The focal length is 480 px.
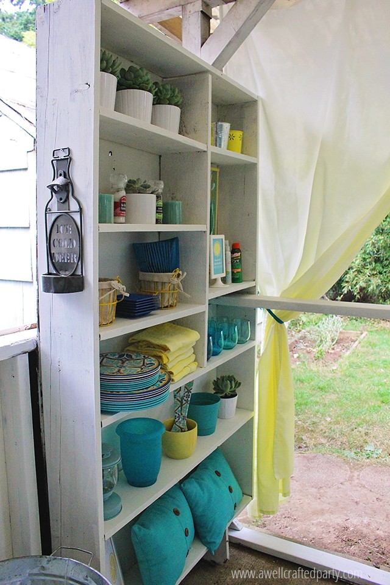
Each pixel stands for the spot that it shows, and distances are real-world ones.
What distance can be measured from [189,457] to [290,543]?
782mm

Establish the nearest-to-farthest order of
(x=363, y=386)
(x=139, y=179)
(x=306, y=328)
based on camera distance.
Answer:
(x=139, y=179), (x=363, y=386), (x=306, y=328)

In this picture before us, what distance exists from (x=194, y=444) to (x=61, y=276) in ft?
3.02

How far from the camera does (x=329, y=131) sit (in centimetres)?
194

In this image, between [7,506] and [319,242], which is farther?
[319,242]

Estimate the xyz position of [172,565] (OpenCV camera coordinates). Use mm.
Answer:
(-75, 917, 1619)

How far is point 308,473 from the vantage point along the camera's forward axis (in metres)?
2.95

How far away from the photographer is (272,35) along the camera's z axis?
203 cm

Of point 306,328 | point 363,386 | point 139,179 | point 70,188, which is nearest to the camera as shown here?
point 70,188

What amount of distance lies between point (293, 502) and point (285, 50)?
2239 millimetres

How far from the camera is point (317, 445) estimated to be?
10.9 feet

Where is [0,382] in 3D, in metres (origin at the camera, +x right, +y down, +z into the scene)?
(-0.55, 0.26, 1.38)

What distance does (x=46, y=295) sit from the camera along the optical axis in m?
1.35

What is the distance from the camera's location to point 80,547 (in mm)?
1366

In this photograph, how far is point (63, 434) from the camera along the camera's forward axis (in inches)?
53.7

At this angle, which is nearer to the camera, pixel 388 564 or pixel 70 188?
pixel 70 188

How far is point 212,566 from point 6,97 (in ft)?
6.43

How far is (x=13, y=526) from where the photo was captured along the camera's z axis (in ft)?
4.72

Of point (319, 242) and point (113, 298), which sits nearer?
point (113, 298)

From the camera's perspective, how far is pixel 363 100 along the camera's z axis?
1.86 m

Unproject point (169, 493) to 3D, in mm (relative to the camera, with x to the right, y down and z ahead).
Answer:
(-98, 760, 1821)

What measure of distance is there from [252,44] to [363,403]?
9.11 ft

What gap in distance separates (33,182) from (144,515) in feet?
3.85
